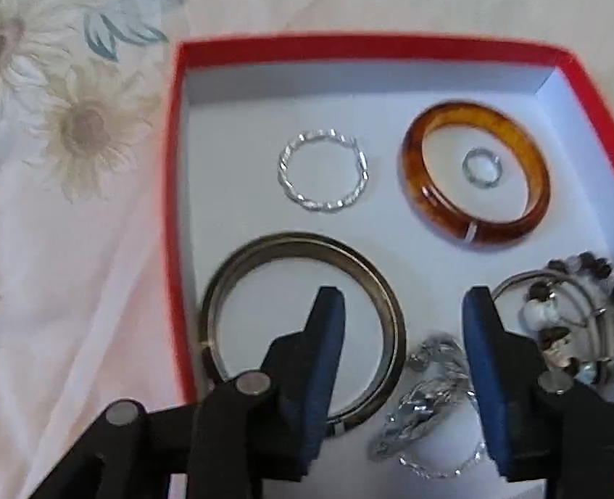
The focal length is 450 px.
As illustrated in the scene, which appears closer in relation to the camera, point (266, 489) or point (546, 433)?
point (546, 433)

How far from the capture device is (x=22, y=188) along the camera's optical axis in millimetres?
177

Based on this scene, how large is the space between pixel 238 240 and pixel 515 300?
0.388 ft

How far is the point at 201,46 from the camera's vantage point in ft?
0.553

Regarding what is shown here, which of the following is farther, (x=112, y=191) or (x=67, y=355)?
(x=112, y=191)

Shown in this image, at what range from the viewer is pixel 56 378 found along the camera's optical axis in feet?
0.496

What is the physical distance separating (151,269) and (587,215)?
0.683 ft

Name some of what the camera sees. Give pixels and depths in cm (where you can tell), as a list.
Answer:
- dark bangle (393, 325)
- bead bracelet (570, 311)
- amber bangle (476, 180)
- twisted silver ring (324, 173)
- silver watch (425, 409): 15.6 cm
- red box (599, 122): 18.5 cm

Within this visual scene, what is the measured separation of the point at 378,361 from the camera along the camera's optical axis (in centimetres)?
16.2

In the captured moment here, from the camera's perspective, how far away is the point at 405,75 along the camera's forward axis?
0.663 feet

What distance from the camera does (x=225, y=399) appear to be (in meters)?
0.081

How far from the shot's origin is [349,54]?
0.613ft

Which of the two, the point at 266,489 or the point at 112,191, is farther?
the point at 112,191

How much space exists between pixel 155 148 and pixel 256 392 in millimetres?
137

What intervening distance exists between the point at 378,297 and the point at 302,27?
0.493ft

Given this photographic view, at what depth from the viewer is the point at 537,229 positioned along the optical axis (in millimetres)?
191

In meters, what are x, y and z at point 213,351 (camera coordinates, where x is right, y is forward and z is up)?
(-0.034, 0.153, -0.036)

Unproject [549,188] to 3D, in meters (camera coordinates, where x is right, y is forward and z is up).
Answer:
(0.116, 0.191, 0.028)
